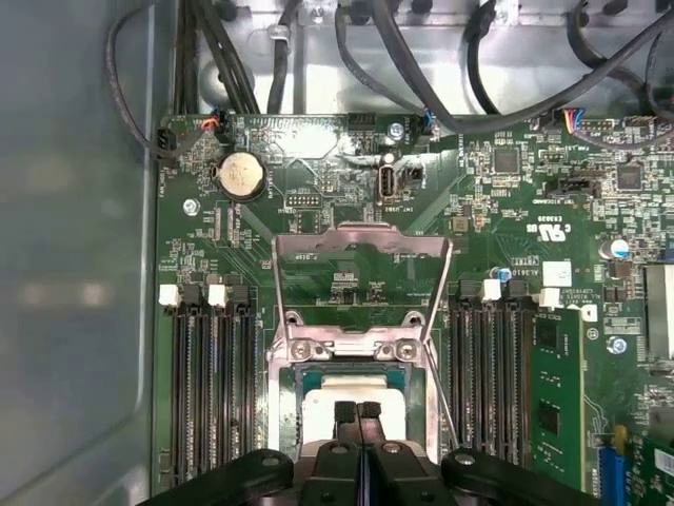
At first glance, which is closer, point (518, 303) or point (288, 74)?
point (518, 303)

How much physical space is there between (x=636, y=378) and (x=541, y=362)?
54 mm

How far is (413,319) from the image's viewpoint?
0.620 ft

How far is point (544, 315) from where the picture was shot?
0.173 metres

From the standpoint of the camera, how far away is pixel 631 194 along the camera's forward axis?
19.4 cm

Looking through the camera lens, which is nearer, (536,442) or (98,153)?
(98,153)

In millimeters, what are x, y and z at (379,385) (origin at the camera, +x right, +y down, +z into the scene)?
(19, 55, 180)

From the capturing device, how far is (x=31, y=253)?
114mm

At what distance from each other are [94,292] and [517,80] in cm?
21.5

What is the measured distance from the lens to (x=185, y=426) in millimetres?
185

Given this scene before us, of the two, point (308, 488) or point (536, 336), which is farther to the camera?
point (536, 336)

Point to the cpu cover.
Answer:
(363, 240)

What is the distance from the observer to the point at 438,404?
7.31 inches

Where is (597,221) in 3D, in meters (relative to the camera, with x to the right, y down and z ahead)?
(0.123, -0.017, 0.193)

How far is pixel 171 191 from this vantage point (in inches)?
7.59

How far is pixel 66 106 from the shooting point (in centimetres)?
13.0

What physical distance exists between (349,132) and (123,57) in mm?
99

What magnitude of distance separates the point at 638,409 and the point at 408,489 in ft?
0.520
